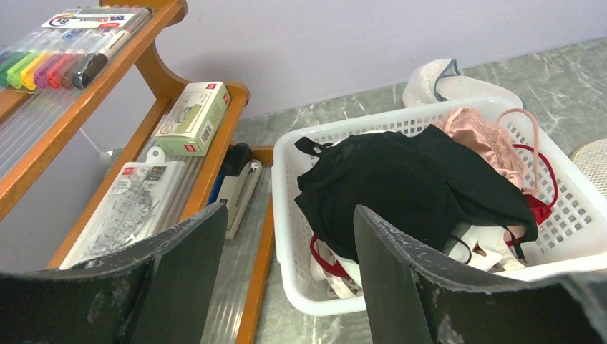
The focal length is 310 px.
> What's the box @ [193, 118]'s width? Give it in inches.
2.5 inches, roughly.
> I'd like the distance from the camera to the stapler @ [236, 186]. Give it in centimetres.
It's about 47.7 centimetres away.
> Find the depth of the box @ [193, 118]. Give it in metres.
That's 0.384 metres.
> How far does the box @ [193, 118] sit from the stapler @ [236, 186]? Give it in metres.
Roughly 0.133 metres.
